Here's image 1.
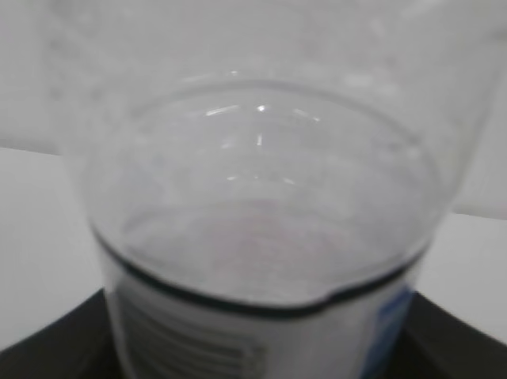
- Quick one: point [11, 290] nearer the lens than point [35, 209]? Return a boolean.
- true
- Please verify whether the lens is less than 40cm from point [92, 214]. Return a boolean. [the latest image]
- true
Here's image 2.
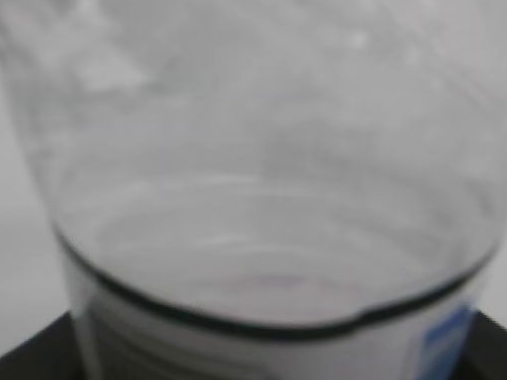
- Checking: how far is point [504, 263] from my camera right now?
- The depth is 39cm.
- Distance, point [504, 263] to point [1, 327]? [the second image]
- Around 36cm, point to point.
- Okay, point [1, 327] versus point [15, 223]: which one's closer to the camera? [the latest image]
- I'd say point [1, 327].
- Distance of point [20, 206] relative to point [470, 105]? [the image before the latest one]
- They're about 43cm apart.
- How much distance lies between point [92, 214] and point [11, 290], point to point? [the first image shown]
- I'd say 9cm.
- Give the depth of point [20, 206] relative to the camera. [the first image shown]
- The depth is 36cm.
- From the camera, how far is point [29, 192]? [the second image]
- Around 36cm.
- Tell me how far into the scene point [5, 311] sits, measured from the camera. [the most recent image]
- About 29cm.
